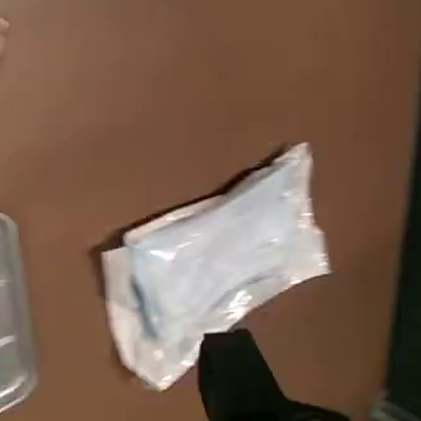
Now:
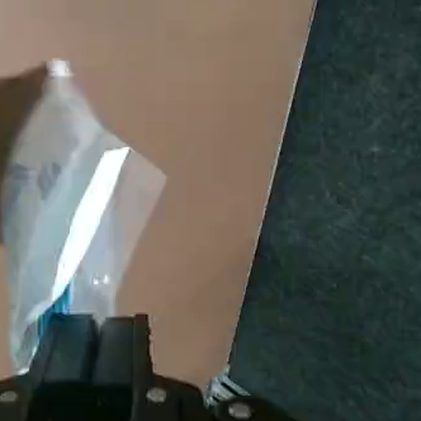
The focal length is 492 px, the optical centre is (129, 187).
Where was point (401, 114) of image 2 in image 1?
out of view
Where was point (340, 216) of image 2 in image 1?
out of view
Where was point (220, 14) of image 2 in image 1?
[351, 84]
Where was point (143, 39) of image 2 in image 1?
[294, 125]
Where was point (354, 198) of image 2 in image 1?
out of view
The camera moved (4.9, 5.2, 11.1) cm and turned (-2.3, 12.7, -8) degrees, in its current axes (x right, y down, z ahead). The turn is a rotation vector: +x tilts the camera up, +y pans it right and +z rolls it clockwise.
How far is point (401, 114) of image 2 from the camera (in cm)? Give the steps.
In image 1: out of view, so can't triangulate
Depth ≈ 56.7 cm
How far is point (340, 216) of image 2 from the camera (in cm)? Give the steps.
In image 1: out of view, so can't triangulate
Depth ≈ 64.1 cm
